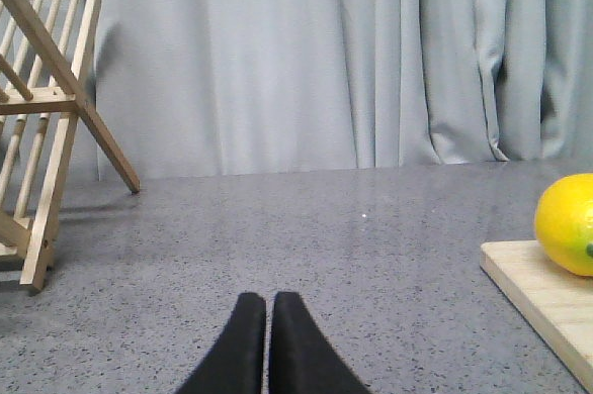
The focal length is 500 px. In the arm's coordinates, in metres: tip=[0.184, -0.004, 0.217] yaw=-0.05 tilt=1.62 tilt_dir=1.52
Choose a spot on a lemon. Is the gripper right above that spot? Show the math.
Lemon: at (570, 222)
Where the gripper would land: below the picture
Error right in the picture ≈ 0.185 m
Error up in the picture ≈ 0.187 m
Picture right, in the arm's axes = (cos(yaw), sin(yaw)) = (cos(-0.05), sin(-0.05)) = (0.999, -0.050)
Picture up, in the arm's axes = (-sin(yaw), cos(yaw)) = (0.050, 0.999)
Move = error right × picture right + error up × picture up = 0.185 × (0.999, -0.050) + 0.187 × (0.050, 0.999) = (0.194, 0.178) m
Goal = tip + move = (0.184, -0.004) + (0.194, 0.178) = (0.378, 0.174) m
Distance to move = √(0.194² + 0.178²) = 0.263 m
Lined up (within 0.02 m)? 0.263 ≥ 0.02, so no
